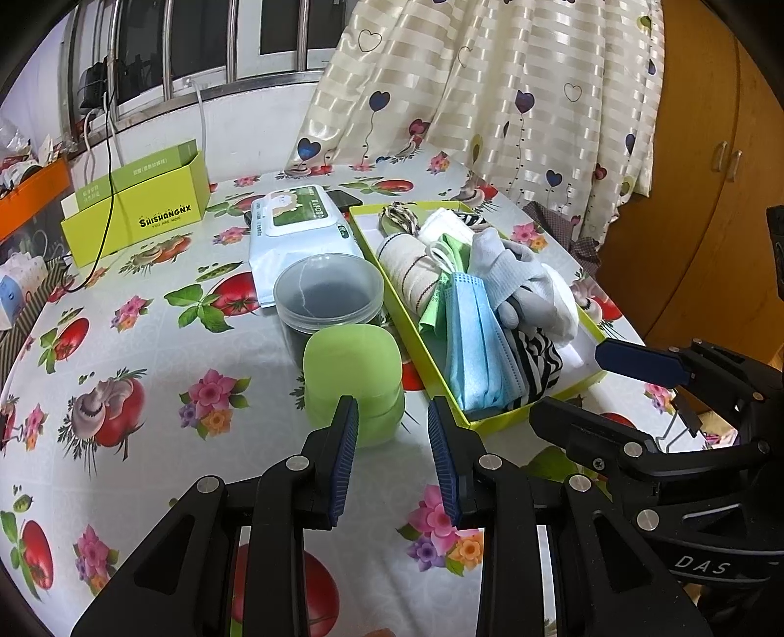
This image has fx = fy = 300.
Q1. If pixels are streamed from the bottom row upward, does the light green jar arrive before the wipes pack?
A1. yes

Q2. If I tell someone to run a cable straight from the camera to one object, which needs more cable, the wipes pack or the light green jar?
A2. the wipes pack

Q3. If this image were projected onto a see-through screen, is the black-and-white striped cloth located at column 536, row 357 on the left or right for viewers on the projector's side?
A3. right

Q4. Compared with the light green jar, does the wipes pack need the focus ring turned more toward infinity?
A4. yes

